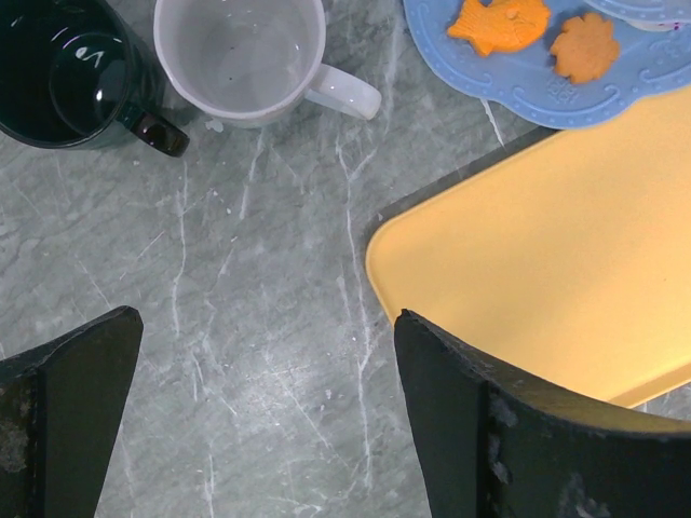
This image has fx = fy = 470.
[request] left or right for the yellow tray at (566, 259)
[reply] right
[request] Distance, please: fingertips to the white mug at (239, 48).
[reply] 23.5cm
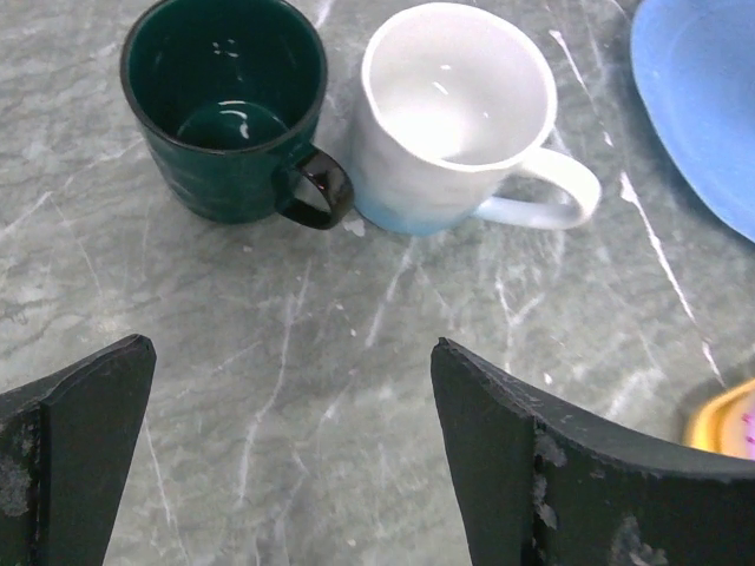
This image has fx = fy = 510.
[request] left or right for the white mug at (459, 97)
[reply] right
[request] Distance, please: fingertips to the green mug at (222, 58).
[reply] 17.9cm
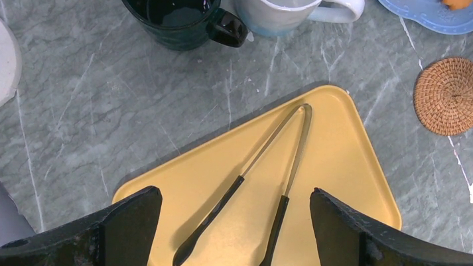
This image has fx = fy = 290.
[request] left or right for the white mug
[reply] right
[request] Distance, please: fingertips to the round woven coaster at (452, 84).
[reply] 35.5cm
